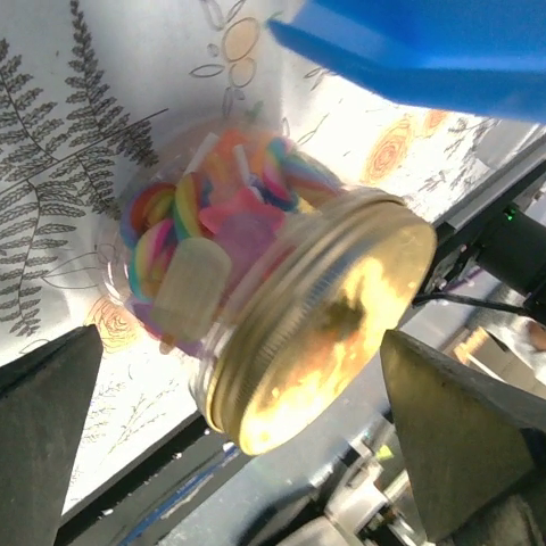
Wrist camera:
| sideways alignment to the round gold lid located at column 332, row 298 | 0.9 inches right. |
